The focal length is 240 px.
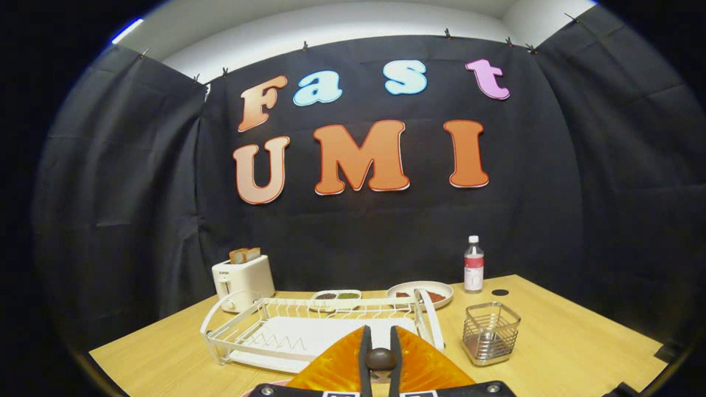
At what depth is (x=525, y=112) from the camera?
77.0cm

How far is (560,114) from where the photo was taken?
716 mm

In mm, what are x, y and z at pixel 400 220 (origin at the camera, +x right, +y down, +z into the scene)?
(165, 84, 818)

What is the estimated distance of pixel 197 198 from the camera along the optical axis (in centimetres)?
99.1

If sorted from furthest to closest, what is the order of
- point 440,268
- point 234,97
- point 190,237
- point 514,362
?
1. point 234,97
2. point 190,237
3. point 440,268
4. point 514,362

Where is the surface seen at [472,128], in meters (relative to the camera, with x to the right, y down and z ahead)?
(0.443, -0.324, 0.810)

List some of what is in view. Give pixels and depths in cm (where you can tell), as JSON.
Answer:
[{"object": "wooden table", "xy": [586, 351]}, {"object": "wire basket", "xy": [490, 333]}, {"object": "white toaster", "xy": [242, 281], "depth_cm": 56.1}, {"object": "small divided dish", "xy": [336, 296]}, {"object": "bottle", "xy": [473, 264], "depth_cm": 58.8}, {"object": "white dish rack", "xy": [313, 329], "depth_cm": 44.2}]

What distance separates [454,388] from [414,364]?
0.031 m

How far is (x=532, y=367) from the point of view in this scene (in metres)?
0.193

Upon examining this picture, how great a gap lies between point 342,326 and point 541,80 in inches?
54.37

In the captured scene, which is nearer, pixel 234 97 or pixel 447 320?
pixel 447 320

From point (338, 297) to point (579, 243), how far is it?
3.231ft

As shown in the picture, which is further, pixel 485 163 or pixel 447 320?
pixel 485 163

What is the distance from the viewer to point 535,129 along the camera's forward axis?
75.2cm

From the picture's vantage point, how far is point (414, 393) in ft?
0.180

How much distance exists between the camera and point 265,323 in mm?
468

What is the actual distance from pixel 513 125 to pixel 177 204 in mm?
1480

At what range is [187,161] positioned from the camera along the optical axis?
97.2 centimetres
